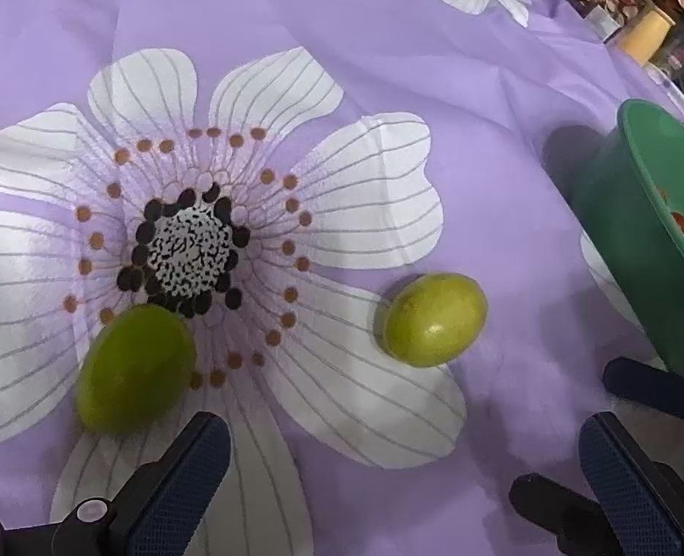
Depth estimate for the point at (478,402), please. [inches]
7.0 in from the camera.
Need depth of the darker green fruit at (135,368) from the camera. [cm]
It's about 12.2 cm away.
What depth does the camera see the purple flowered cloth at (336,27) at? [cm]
Roughly 27.7 cm from the viewpoint.
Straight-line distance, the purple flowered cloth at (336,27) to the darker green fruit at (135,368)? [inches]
They're about 10.1 in apart.
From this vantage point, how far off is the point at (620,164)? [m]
The point at (620,164) sits about 0.204 m away.
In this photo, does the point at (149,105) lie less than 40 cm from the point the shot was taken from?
yes
